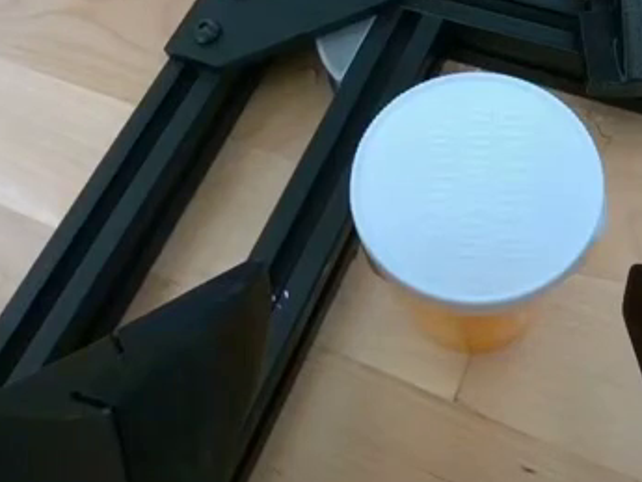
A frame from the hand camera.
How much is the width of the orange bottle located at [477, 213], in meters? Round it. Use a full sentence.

The span of the orange bottle located at [477, 213] from edge to edge is 0.05 m.

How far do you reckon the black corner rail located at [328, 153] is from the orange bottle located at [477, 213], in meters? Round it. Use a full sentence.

The vector from the black corner rail located at [328, 153] to the orange bottle located at [477, 213] has a length of 0.07 m.

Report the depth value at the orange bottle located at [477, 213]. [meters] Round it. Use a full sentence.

Relative to the camera, the orange bottle located at [477, 213] sits at a depth of 0.11 m.

